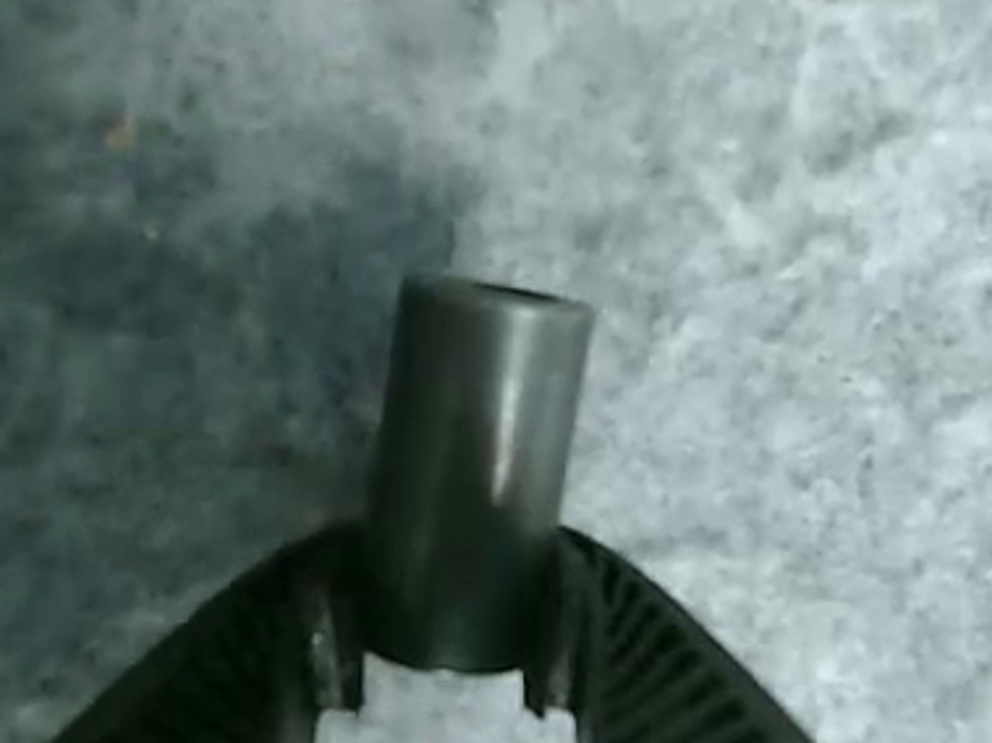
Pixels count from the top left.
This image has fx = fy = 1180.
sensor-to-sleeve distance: 11 cm
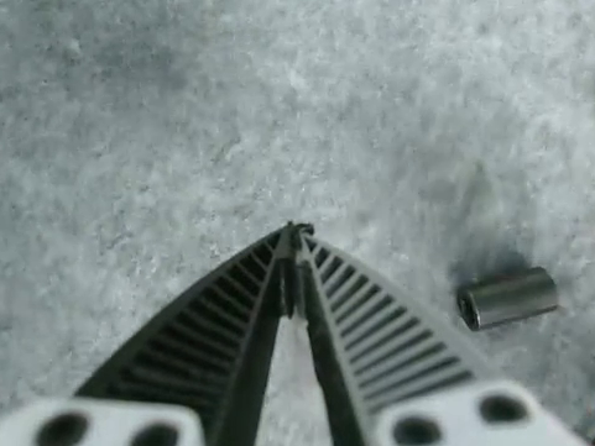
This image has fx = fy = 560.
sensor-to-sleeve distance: 20 cm
